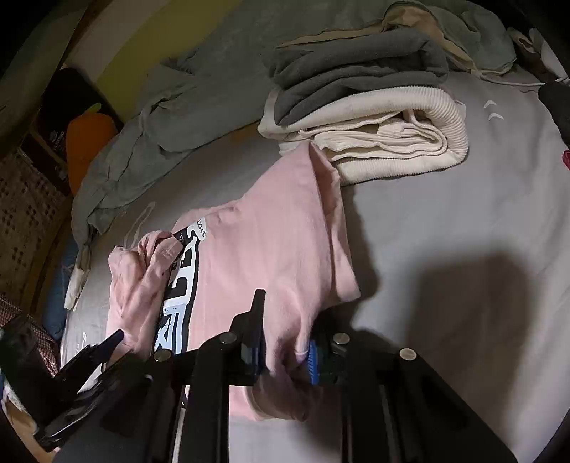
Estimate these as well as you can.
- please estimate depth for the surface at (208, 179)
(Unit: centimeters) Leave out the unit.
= 30
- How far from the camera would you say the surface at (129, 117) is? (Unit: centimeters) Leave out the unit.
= 75
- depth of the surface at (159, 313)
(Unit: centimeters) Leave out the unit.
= 17
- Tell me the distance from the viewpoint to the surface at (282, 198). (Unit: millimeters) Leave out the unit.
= 135
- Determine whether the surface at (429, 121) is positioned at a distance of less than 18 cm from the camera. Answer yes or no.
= yes
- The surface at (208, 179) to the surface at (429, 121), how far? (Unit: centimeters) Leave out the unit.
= 28
